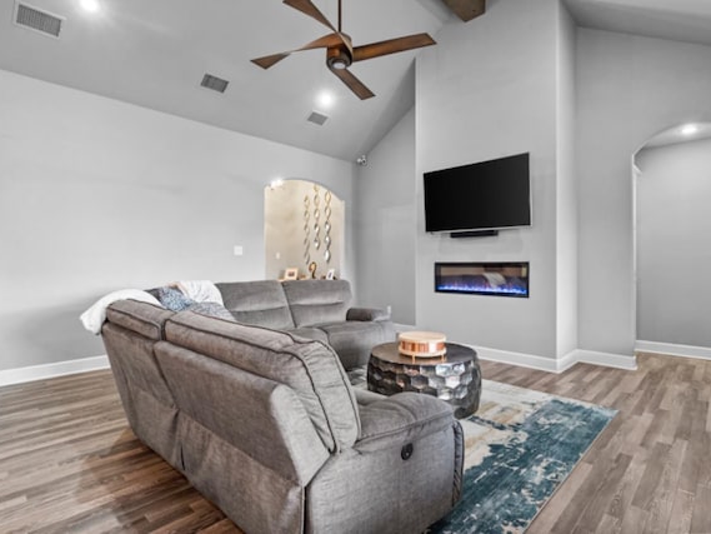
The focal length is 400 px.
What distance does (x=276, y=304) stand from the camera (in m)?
4.15

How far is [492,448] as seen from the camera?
2327 mm

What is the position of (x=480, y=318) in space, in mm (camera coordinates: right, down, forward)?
(1475, 601, 4603)

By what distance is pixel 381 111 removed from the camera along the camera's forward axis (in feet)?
19.8

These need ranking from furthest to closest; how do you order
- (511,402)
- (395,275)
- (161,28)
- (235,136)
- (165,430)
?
(395,275) → (235,136) → (161,28) → (511,402) → (165,430)

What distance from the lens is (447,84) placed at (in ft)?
16.1

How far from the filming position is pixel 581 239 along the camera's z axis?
14.6 ft

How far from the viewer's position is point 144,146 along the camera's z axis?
4722 millimetres

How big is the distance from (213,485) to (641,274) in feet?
17.6

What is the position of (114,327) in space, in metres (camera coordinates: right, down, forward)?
(-1.39, 0.35, 2.36)

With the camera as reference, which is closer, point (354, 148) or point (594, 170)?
point (594, 170)

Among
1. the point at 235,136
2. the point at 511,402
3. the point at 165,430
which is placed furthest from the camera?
the point at 235,136

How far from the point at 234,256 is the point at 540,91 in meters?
4.22

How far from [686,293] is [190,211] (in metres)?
6.09

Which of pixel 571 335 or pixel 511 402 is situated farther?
pixel 571 335

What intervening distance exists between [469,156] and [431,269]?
1451 millimetres

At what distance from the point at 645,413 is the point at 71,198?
5.57m

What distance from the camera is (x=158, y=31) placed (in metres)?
3.95

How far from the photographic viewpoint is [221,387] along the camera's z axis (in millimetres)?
1426

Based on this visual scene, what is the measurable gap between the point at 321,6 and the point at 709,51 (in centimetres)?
382

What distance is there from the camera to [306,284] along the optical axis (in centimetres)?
446

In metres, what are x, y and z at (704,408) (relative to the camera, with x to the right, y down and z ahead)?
(2.64, 1.07, 2.89)
